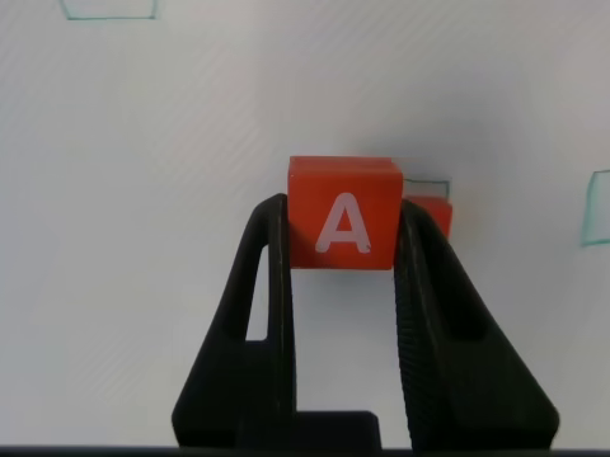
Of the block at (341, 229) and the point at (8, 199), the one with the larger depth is the point at (8, 199).
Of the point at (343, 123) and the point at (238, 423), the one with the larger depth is the point at (343, 123).
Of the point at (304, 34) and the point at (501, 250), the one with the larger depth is the point at (501, 250).
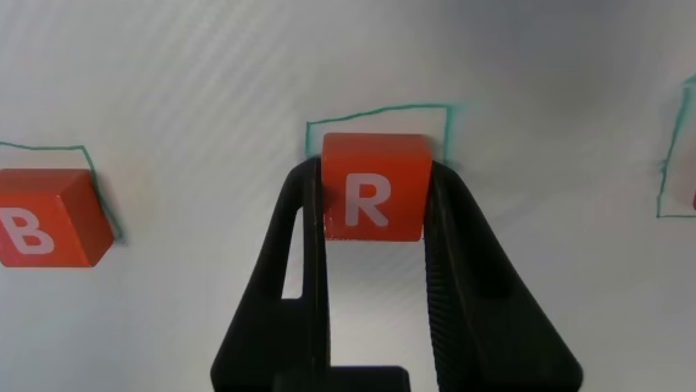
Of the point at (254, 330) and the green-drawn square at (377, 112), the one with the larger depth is the green-drawn square at (377, 112).
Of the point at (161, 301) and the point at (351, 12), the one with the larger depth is the point at (161, 301).
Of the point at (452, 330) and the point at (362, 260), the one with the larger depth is the point at (362, 260).
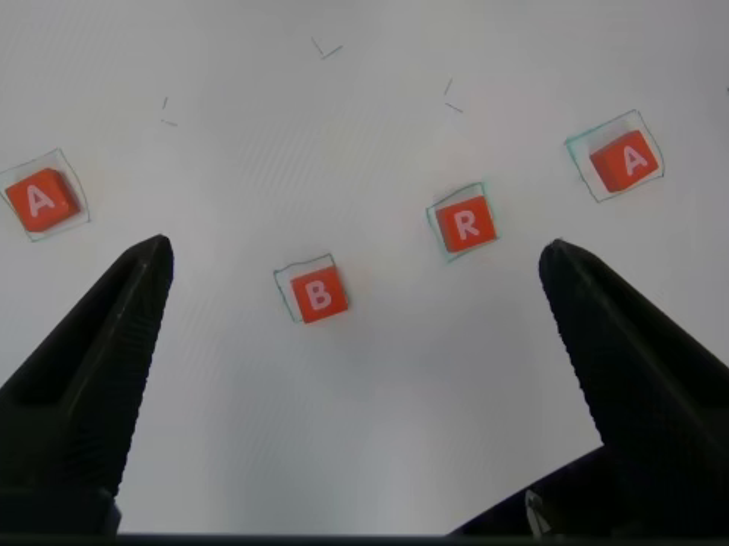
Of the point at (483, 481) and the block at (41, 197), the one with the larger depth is the point at (483, 481).
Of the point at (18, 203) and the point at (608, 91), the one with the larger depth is the point at (608, 91).
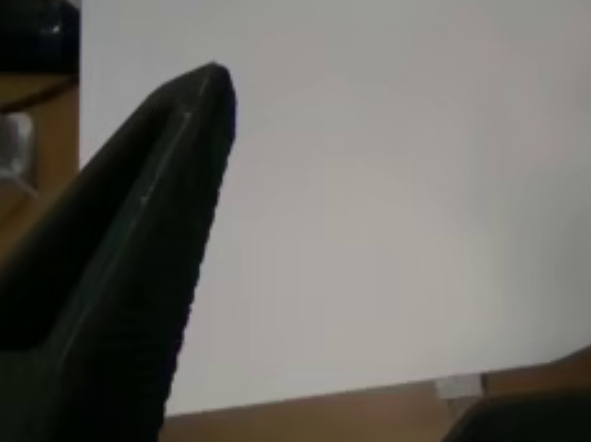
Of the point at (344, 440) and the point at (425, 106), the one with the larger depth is the point at (344, 440).
